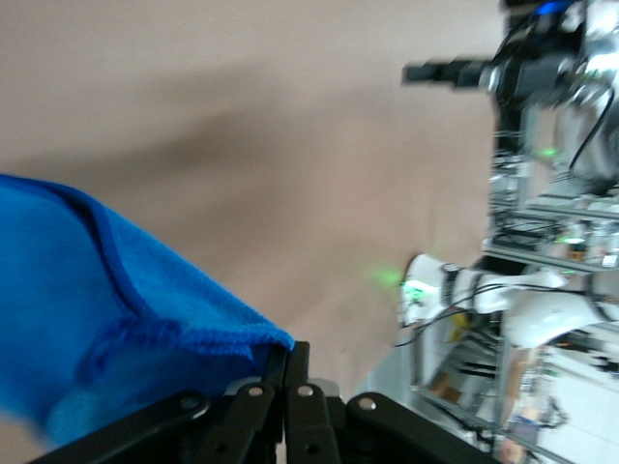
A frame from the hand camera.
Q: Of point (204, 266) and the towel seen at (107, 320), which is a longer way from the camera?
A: Point (204, 266)
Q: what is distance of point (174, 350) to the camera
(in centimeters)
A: 14.8 centimeters
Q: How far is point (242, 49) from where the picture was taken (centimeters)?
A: 57.0 centimeters
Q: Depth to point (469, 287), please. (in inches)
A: 41.3 inches
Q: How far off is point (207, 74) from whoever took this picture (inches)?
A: 21.1 inches
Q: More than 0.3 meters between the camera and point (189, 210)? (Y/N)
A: Y
